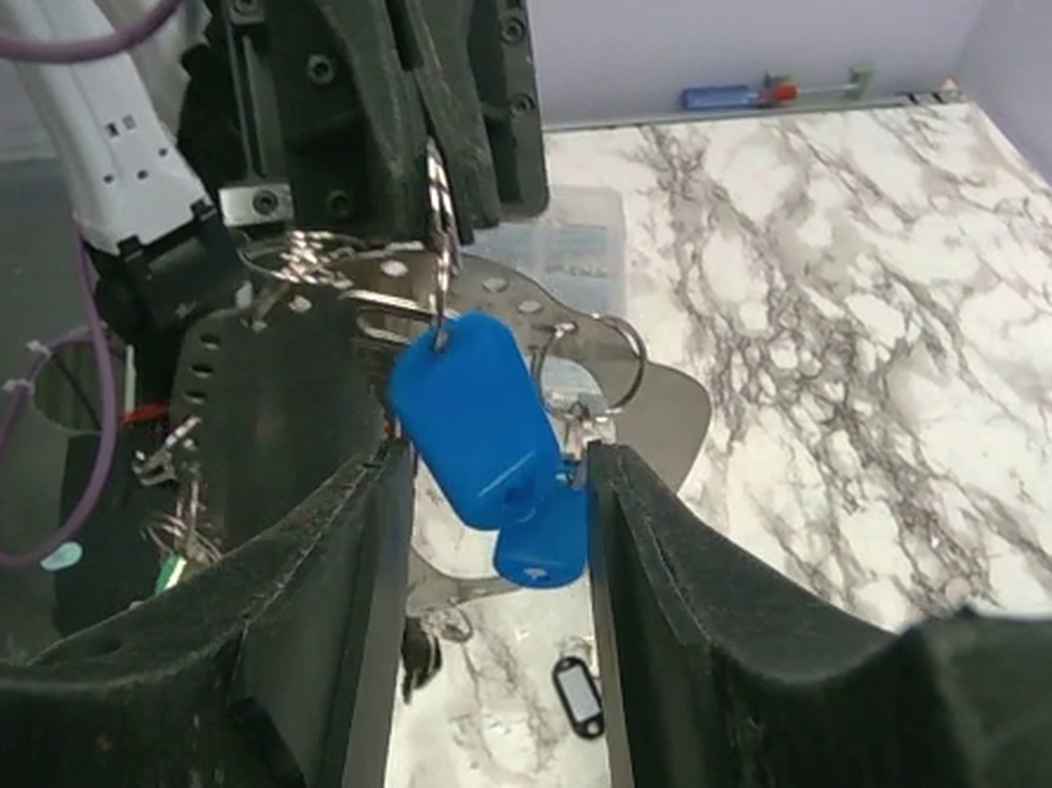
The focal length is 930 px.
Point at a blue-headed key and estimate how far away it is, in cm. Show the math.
Pixel: (465, 402)
Edge pixels: (420, 453), (538, 394)
Size in the image = sqrt((538 - 420)**2 + (453 - 394)**2) = 132 px
Physical size ~ 1.9 cm
Distance = focal length * physical size / size in the image = 930 * 1.9 / 132 = 13.4 cm
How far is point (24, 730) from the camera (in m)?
0.04
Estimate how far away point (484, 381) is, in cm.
13.3
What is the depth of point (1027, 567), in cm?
61.1
